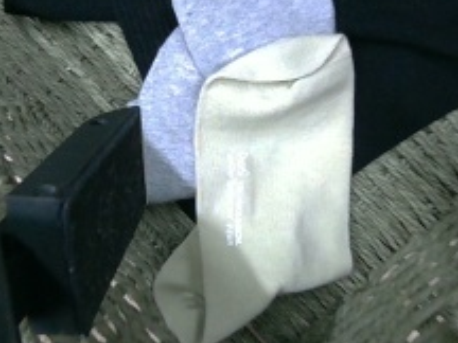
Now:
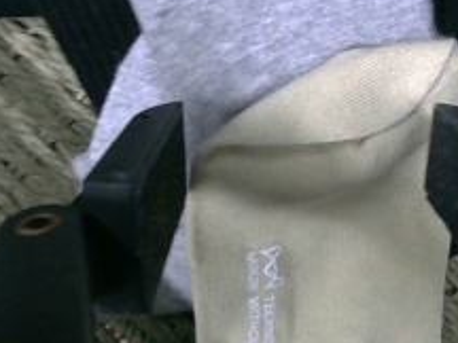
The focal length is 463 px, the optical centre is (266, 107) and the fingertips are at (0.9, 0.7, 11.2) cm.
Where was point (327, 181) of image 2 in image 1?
[273, 105]
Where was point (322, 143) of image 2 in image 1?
[268, 81]
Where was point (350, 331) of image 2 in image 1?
[289, 209]
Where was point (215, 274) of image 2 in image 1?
[209, 164]
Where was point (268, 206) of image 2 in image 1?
[240, 122]
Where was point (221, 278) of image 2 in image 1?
[212, 167]
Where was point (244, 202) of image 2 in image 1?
[228, 117]
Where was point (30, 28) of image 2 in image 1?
[105, 30]
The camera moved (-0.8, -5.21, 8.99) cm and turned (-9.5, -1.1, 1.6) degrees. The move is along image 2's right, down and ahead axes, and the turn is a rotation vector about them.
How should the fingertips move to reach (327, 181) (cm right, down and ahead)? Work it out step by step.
Match in image 1: (273, 105)
Lens distortion: small
Without the rotation = (273, 105) rotated by (9.5, 1.1, -1.6) degrees = (281, 27)
Parallax in y = 27 - 181 = -154 px
Pixels from centre = 27 - 107 = -80 px
Depth = (focal length * move down - pixels from centre * move ahead) / parallax = (463 * (-5.21) - (-80) * 8.99) / (-154) = (-2412.23 - (-719.2)) / (-154) = -1693.03 / (-154) = 11.0 cm
Right of the camera = (x - centre x) * depth / focal length = (327 - 266) * 11.0 / 463 = 1.4 cm
Down from the camera = (y - centre y) * depth / focal length = (181 - 107) * 11.0 / 463 = 1.8 cm
Offset = (right, down, depth) - fingertips = (1.4, 1.8, 11.0) - (0.9, 0.7, 11.2) = (0.5, 1.1, -0.2) cm
Is that point where the fingertips would close? yes
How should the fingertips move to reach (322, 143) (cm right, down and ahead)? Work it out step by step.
Match in image 1: (268, 81)
Lens distortion: small
Without the rotation = (268, 81) rotated by (9.5, 1.1, -1.6) degrees = (275, 2)
Parallax in y = 2 - 143 = -141 px
Pixels from centre = 2 - 107 = -105 px
Depth = (focal length * move down - pixels from centre * move ahead) / parallax = (463 * (-5.21) - (-105) * 8.99) / (-141) = (-2412.23 - (-943.95)) / (-141) = -1468.28 / (-141) = 10.4 cm
Right of the camera = (x - centre x) * depth / focal length = (322 - 266) * 10.4 / 463 = 1.3 cm
Down from the camera = (y - centre y) * depth / focal length = (143 - 107) * 10.4 / 463 = 0.8 cm
Offset = (right, down, depth) - fingertips = (1.3, 0.8, 10.4) - (0.9, 0.7, 11.2) = (0.4, 0.1, -0.8) cm
Is that point where the fingertips would close? yes
